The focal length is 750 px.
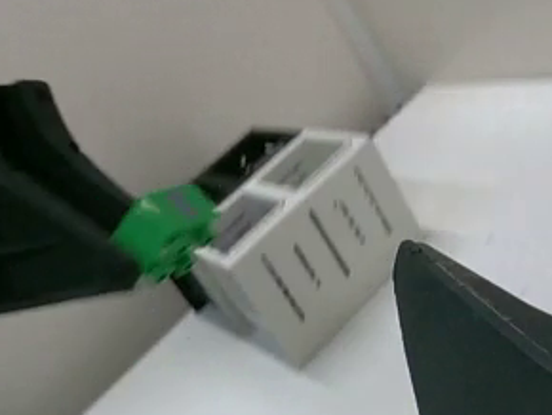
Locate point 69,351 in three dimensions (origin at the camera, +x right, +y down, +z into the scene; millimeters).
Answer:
(-240, 166, 857)

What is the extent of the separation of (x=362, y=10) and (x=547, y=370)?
1.01m

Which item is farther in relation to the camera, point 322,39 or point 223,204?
point 322,39

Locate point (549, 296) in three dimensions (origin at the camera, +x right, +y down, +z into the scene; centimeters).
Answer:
(21.5, 6.9, 61.7)

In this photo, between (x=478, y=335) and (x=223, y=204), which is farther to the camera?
(x=223, y=204)

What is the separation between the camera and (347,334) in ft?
2.31

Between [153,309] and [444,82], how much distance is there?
0.49 metres

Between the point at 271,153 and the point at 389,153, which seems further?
the point at 389,153

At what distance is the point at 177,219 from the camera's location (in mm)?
278

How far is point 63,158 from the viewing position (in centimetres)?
33.4

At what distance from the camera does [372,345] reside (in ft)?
2.21

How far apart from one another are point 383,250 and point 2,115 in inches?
18.38

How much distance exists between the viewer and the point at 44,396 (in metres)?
0.84

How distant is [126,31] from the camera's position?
0.87 metres

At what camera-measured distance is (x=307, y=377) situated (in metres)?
0.69

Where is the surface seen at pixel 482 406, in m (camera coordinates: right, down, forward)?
(0.028, 0.027, 0.106)

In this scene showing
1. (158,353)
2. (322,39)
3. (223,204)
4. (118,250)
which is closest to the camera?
(118,250)

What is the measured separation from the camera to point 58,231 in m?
0.28

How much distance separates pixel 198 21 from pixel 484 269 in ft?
1.53

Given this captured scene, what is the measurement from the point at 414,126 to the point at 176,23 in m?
0.33

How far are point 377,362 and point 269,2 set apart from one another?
1.719 feet

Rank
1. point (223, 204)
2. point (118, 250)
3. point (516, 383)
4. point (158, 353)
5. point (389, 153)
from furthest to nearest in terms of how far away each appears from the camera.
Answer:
point (389, 153)
point (158, 353)
point (223, 204)
point (118, 250)
point (516, 383)

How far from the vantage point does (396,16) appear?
100.8cm
